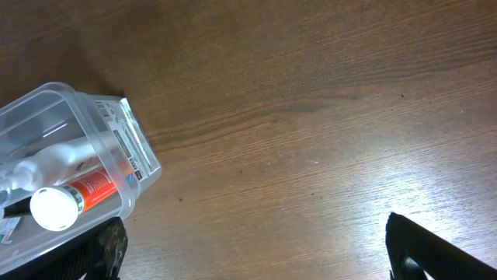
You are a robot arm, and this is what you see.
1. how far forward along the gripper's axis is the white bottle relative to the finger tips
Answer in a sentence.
Along the tool axis, the white bottle sits beyond the tool tip by 11.9 centimeters.
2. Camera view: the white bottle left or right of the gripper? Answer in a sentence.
For alignment with the white bottle, the direction of travel is left.
